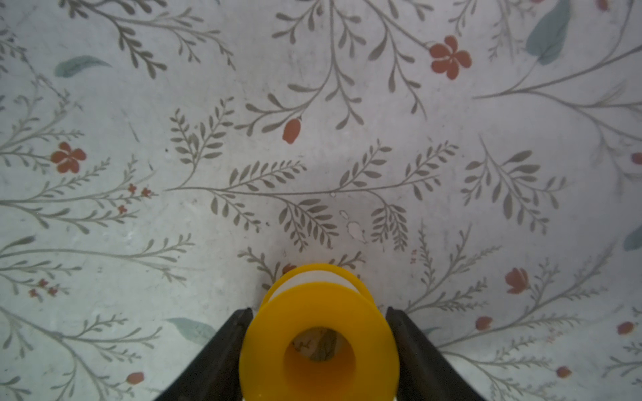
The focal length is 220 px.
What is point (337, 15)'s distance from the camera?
4.07 inches

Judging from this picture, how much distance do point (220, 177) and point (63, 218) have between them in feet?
0.244

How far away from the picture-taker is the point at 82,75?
102 mm

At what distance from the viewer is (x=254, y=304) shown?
0.349 ft

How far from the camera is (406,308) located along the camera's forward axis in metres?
0.109

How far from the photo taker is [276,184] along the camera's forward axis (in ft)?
0.345

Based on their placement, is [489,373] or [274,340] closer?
[274,340]

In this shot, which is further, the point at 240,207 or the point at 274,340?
the point at 240,207

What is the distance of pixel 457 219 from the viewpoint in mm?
108

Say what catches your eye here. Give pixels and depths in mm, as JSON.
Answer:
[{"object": "tablecloth", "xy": [313, 104], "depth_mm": 104}, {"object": "yellow roll", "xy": [268, 347], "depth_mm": 75}]

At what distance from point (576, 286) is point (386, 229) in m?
0.098

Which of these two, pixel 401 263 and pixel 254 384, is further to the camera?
pixel 401 263

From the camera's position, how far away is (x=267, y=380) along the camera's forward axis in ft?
0.244

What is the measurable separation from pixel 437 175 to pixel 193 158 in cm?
11.5

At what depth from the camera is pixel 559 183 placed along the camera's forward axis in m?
0.108

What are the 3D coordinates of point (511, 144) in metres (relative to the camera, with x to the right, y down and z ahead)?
(0.093, -0.023, 0.107)

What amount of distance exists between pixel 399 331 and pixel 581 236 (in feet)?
0.351

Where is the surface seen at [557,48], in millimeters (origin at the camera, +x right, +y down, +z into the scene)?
(114, -65, 106)
